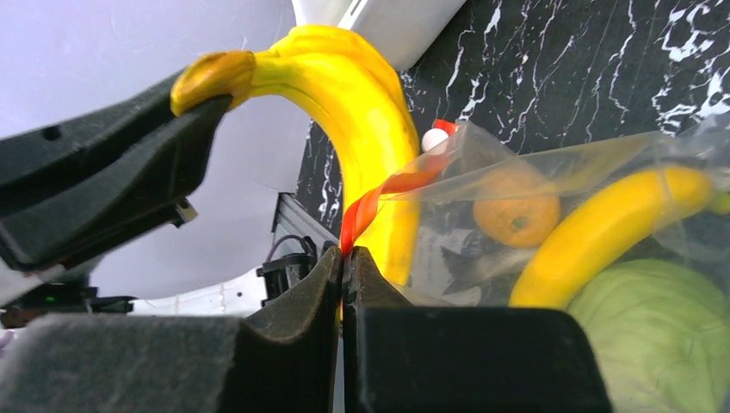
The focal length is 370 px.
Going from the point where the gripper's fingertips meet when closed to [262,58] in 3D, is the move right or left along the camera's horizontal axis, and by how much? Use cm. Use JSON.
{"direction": "left", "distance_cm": 4.5}

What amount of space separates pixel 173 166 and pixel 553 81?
0.342 m

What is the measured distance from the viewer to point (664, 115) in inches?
11.35

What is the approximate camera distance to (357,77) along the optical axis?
7.75 inches

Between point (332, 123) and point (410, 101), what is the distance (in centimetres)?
34.0

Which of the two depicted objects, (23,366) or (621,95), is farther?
(621,95)

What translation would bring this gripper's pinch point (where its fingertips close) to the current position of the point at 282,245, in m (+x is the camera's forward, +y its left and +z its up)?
(0.678, 0.175, -0.061)

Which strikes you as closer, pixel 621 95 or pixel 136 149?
pixel 136 149

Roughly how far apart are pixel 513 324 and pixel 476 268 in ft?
0.789

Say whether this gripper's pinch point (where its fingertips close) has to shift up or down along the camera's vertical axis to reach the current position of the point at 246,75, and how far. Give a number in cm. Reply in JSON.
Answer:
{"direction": "up", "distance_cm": 8.6}

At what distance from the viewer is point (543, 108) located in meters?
0.366

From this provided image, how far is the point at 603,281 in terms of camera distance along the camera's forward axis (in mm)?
259

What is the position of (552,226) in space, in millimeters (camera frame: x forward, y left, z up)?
(251, -126, -11)

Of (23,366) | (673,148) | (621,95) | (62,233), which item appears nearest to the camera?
(23,366)

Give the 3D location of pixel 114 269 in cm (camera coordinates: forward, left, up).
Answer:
(69.6, 47.3, -11.2)

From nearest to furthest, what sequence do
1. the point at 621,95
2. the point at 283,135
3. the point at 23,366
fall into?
the point at 23,366 < the point at 621,95 < the point at 283,135

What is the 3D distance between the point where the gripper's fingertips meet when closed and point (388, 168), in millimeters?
63

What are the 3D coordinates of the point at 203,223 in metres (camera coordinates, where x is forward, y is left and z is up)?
(0.760, 0.330, -0.027)

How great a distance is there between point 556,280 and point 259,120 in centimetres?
64.3

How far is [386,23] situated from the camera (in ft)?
1.356

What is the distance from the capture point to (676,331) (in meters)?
0.239

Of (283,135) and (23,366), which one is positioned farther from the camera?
(283,135)

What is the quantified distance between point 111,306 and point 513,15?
610 millimetres

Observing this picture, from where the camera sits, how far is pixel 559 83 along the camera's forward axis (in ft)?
1.164

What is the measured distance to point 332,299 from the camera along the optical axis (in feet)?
0.347

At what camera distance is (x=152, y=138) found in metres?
0.187

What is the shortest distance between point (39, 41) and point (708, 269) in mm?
804
